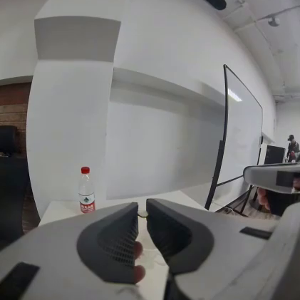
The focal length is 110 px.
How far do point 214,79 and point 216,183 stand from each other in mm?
838

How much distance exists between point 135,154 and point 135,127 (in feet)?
0.597

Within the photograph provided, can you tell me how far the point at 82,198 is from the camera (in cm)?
32.7

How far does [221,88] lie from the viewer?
2.729 ft

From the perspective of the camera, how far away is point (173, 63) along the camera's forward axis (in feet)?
1.914

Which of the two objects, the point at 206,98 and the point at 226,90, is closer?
the point at 226,90

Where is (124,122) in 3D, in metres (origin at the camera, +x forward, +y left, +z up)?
(0.653, 0.160, 0.177)

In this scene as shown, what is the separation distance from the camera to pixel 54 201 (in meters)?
0.371

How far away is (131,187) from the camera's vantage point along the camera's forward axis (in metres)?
0.746

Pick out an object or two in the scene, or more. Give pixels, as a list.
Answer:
- stand (241,140)

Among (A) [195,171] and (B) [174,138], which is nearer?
(B) [174,138]

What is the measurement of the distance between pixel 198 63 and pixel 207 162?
3.029 feet

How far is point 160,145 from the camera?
0.795 metres

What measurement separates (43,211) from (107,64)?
82.5 centimetres

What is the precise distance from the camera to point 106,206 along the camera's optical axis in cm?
45.5

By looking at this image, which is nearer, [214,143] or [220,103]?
[220,103]

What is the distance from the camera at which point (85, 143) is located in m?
0.423

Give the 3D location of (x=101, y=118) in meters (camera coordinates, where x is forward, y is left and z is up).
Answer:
(0.438, 0.217, 0.142)
